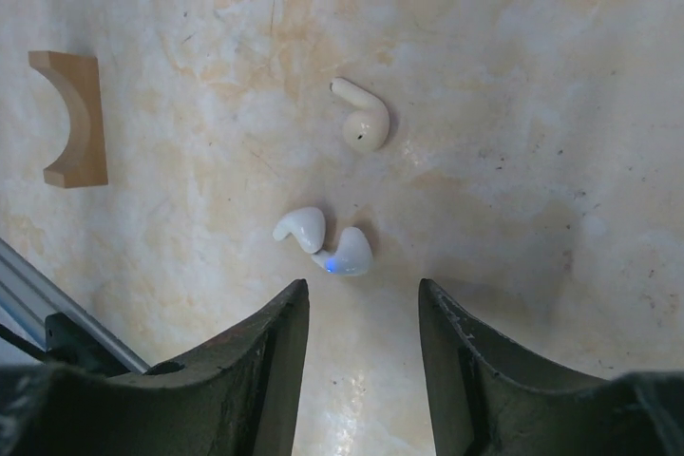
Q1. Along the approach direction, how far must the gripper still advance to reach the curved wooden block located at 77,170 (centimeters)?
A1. 10.3

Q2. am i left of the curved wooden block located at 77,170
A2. No.

